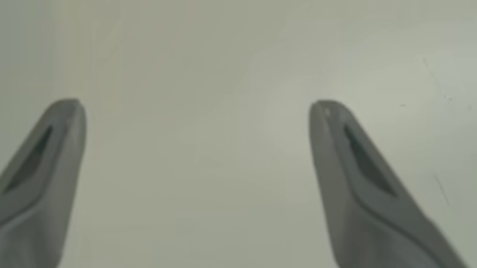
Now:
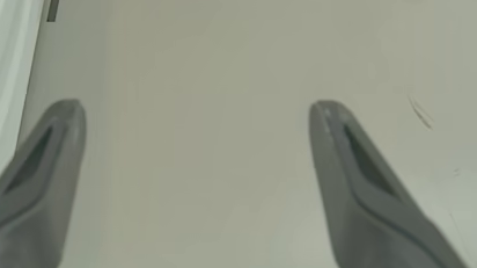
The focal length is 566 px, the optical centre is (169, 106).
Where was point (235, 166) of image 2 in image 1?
[194, 39]
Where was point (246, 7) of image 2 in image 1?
out of view
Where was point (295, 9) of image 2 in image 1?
out of view
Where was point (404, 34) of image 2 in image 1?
out of view
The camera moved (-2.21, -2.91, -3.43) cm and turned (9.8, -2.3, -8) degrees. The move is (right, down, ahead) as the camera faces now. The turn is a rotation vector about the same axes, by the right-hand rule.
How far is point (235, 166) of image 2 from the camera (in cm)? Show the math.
Same point in image 1: (194, 39)
Lens distortion: small
Corrected for the turn = (194, 39) rotated by (-9.8, 2.3, 8) degrees = (219, 142)
Disparity in y = 142 − 166 = -24 px
Pixels from centre = 142 − 106 = 36 px
Depth = (focal length × move down − pixels from centre × move ahead) ÷ disparity = (566 × (-2.91) − 36 × (-3.43)) ÷ (-24) = (-1647.06 − (-123.48)) ÷ (-24) = -1523.58 ÷ (-24) = 63.5 cm
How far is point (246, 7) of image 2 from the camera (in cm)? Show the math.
Same point in image 1: out of view, so can't triangulate
Depth by eye ≈ 85.3 cm
